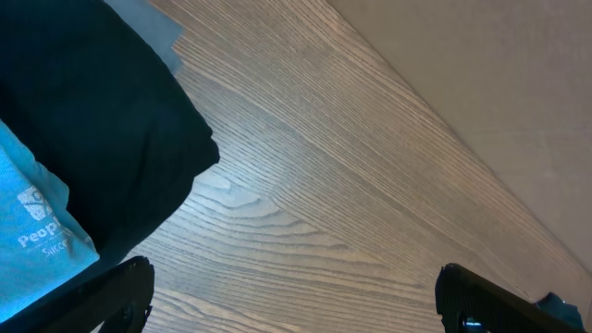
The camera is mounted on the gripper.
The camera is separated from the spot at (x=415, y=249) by 48.3 cm.
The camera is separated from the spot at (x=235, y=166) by 32.6 cm.
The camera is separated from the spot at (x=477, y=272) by 57.9 cm.
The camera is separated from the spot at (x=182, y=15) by 29.3 cm.
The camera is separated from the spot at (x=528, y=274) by 68.7 cm.
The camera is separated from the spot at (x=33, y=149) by 18.0 cm.
